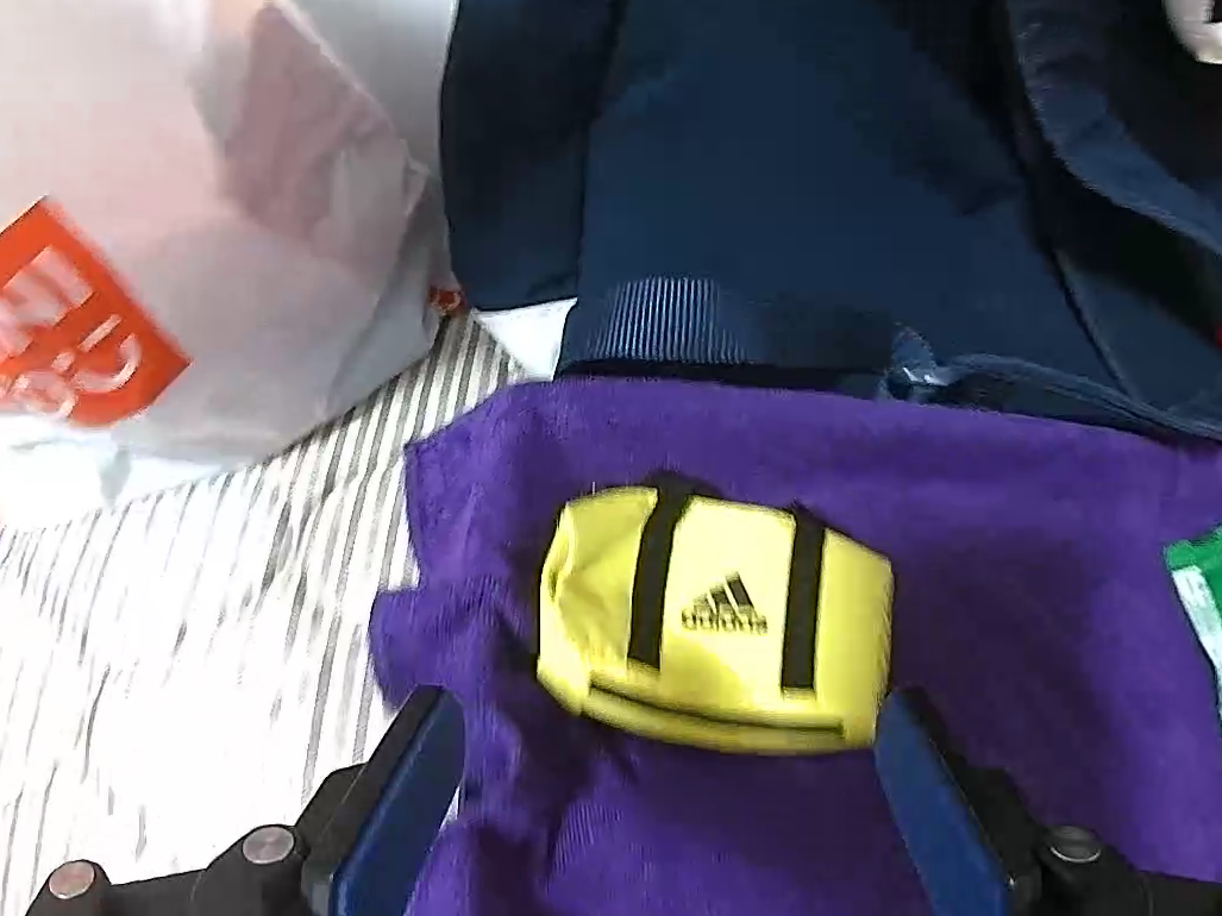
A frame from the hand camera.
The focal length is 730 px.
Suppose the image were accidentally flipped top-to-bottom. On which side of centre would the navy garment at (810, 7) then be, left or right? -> right
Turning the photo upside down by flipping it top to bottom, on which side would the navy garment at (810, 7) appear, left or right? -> right
